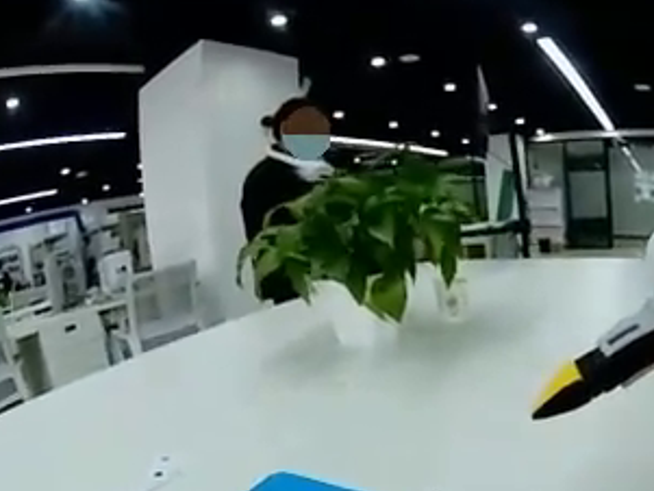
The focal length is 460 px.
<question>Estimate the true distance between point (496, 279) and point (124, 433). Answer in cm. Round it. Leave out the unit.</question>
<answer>114</answer>
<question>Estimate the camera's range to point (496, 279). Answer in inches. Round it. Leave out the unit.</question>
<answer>53</answer>
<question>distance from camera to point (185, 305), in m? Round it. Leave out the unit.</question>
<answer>2.72</answer>
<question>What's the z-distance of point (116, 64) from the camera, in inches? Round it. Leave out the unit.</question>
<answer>139</answer>
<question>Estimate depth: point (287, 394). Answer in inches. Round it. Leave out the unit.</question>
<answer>24</answer>
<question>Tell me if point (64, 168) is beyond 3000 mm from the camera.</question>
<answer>yes</answer>
